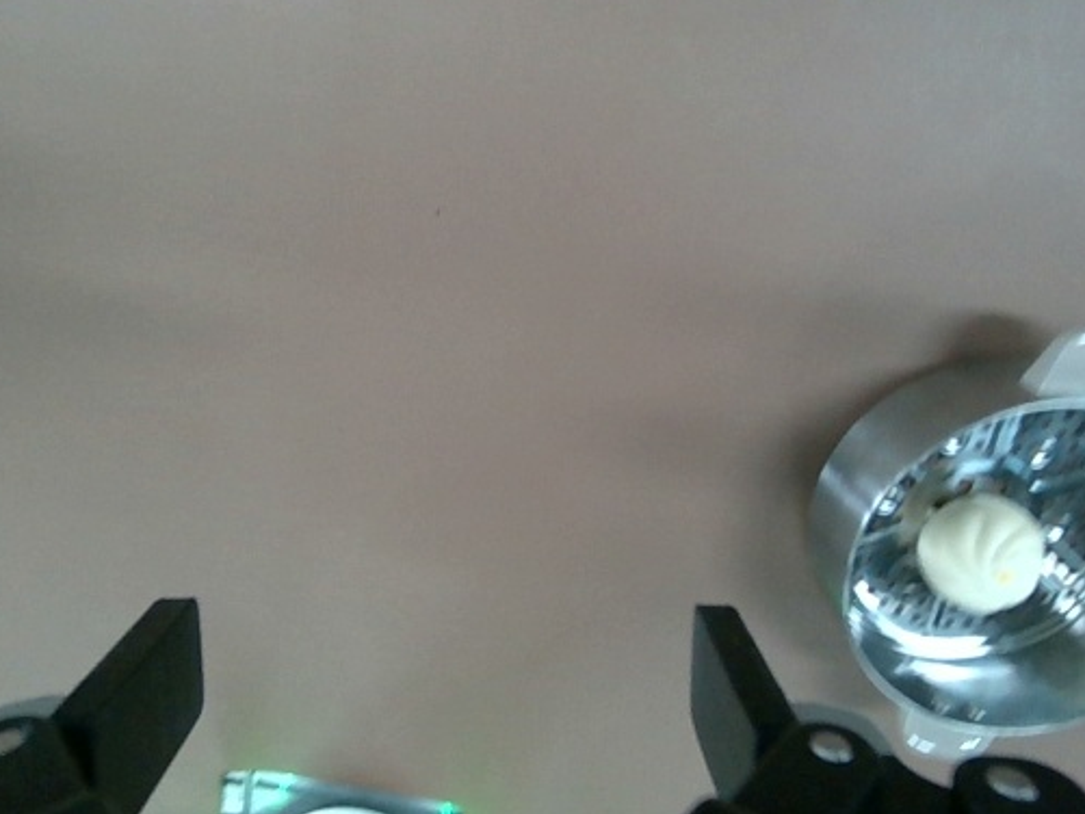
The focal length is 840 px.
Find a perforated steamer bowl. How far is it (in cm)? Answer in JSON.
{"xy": [1060, 436], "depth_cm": 56.2}
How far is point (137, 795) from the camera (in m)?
0.123
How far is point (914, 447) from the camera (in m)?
0.504
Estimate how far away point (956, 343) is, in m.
0.557
